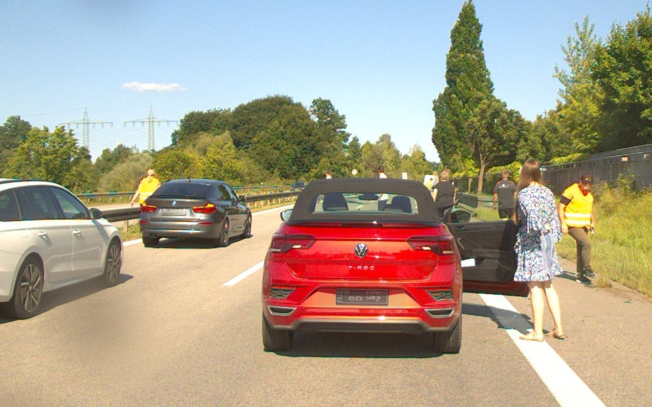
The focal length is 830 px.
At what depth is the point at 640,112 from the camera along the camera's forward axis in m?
30.6

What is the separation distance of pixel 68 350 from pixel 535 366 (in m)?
4.15

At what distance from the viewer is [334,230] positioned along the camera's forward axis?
6.94 m

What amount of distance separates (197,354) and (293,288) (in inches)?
44.8

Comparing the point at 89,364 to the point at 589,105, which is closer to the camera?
the point at 89,364

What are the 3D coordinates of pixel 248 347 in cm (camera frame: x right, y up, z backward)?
(-70, -125, -766)

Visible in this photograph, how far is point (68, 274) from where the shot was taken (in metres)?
10.3

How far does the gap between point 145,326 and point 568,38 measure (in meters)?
37.8

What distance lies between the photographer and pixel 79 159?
2971 inches

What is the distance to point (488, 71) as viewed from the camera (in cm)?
6451

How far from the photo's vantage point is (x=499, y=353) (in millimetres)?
7476

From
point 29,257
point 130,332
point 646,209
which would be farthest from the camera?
point 646,209

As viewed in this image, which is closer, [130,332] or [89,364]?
[89,364]

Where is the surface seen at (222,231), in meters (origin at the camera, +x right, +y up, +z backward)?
(-2.25, -0.58, -18.37)

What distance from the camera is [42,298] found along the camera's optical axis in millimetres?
9679

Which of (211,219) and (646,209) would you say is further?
(646,209)

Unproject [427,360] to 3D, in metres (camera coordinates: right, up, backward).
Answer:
(0.84, -1.24, -6.82)

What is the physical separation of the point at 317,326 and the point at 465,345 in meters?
1.45

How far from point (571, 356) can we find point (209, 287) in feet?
19.8

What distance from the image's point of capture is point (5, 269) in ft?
28.7

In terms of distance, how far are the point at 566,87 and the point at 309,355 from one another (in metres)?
36.8

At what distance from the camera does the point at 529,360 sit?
707cm

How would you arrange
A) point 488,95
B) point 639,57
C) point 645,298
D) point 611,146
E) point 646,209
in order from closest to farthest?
point 645,298
point 646,209
point 639,57
point 611,146
point 488,95
